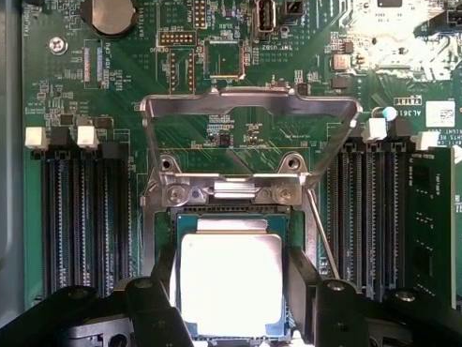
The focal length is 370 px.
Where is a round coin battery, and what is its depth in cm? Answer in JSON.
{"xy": [111, 10], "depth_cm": 15.8}
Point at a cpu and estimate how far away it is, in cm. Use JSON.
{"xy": [231, 282], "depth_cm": 15.3}
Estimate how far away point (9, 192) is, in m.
0.156
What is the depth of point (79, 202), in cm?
15.9
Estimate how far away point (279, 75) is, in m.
0.163
